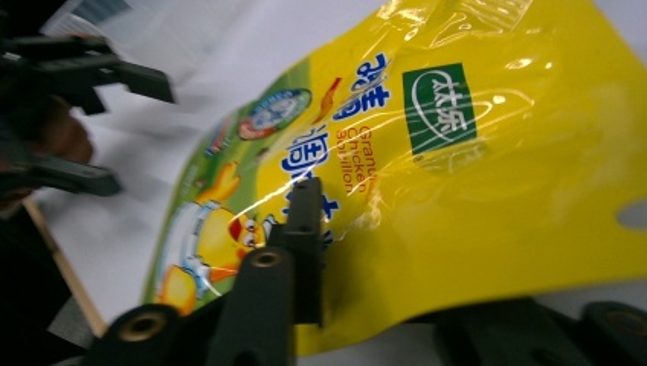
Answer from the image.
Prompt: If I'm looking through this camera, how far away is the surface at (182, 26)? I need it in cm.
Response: About 30.6 centimetres from the camera.

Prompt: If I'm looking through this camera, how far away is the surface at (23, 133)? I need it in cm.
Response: About 22.0 centimetres from the camera.

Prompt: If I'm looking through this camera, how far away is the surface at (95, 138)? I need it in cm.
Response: About 35.8 centimetres from the camera.

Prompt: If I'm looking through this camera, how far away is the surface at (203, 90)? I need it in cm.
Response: About 28.2 centimetres from the camera.

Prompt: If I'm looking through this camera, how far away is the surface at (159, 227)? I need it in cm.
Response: About 20.8 centimetres from the camera.

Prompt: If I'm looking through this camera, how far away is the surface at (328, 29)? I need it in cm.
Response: About 23.1 centimetres from the camera.

